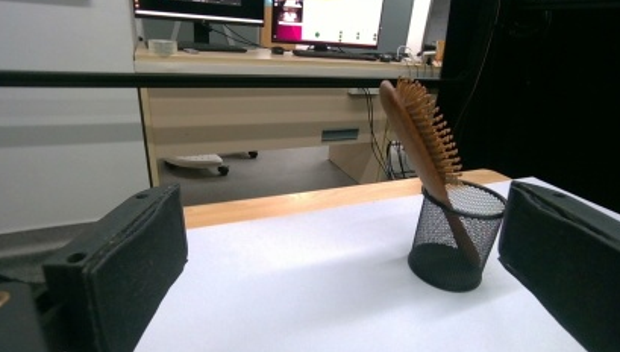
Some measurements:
Q1. Can you tell me which is farther away, the spot at pixel x=40, y=96 or the spot at pixel x=219, y=331?
A1. spot at pixel x=40, y=96

Q2. Can you tell me which is farther away, the spot at pixel x=340, y=108 or the spot at pixel x=219, y=111?
A2. spot at pixel x=340, y=108

Q3. Can you tell me which is farther away, the spot at pixel x=328, y=340 or the spot at pixel x=294, y=20?
A3. spot at pixel x=294, y=20

Q4. Tell me how far into the scene the spot at pixel x=582, y=120 sits, measured from the camera. (Unit: feet)
A4. 4.2

Q5. how far away is the spot at pixel x=219, y=111 from the spot at pixel x=328, y=340
(Unit: feet)
A5. 4.1

